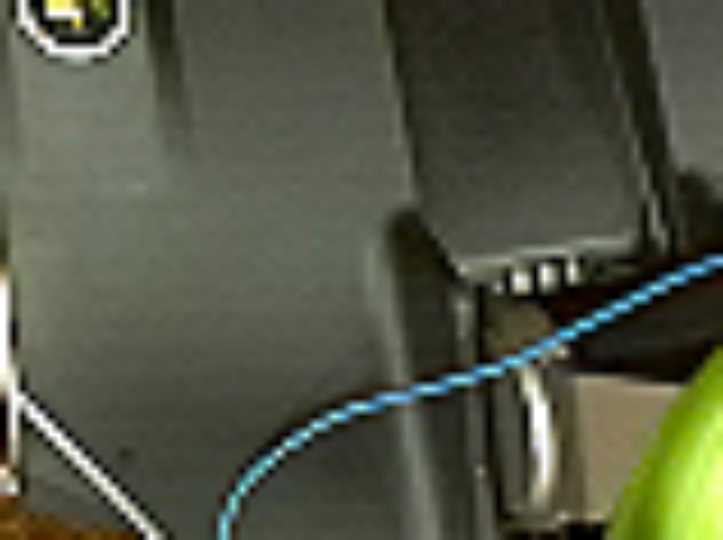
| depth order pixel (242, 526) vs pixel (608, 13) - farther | Pixel (608, 13) |
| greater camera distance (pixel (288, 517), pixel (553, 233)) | Pixel (553, 233) |
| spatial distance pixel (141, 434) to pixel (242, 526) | 6.9 centimetres |
